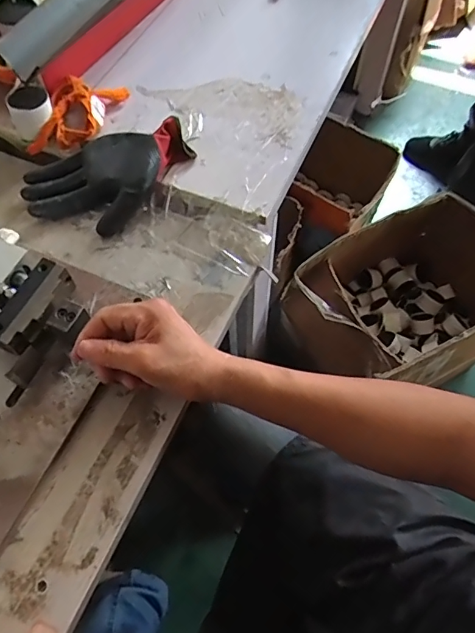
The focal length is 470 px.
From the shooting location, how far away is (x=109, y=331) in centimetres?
42.2

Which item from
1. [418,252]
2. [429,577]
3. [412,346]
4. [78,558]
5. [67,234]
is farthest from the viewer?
[418,252]

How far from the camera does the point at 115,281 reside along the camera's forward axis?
1.731 ft

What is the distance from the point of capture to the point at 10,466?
0.42 meters

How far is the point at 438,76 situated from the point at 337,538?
1.88m

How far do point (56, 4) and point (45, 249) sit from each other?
32.0 centimetres

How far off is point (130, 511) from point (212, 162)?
40.5 centimetres

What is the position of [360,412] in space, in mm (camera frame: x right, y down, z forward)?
(109, 85, 413)

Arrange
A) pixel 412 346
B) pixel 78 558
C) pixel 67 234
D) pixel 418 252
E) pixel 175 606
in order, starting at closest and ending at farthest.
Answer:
pixel 78 558 → pixel 67 234 → pixel 175 606 → pixel 412 346 → pixel 418 252

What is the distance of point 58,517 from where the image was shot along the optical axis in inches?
16.22

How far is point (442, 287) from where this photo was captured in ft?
3.90

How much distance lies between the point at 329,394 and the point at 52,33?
54.2cm

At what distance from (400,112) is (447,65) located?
1.207ft

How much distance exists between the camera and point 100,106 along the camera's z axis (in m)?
0.61

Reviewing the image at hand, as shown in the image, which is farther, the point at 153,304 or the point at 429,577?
the point at 429,577

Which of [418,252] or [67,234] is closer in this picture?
[67,234]

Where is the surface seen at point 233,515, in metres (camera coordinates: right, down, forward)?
(-0.008, 0.424, 1.000)

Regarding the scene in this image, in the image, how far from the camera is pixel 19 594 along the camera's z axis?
1.259ft

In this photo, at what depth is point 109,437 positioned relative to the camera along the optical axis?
17.42 inches

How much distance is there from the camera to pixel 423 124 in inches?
68.85

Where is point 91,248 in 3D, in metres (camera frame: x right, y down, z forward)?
(-0.170, -0.080, 0.545)

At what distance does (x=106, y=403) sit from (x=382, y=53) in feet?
4.94

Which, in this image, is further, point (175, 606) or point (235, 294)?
point (175, 606)
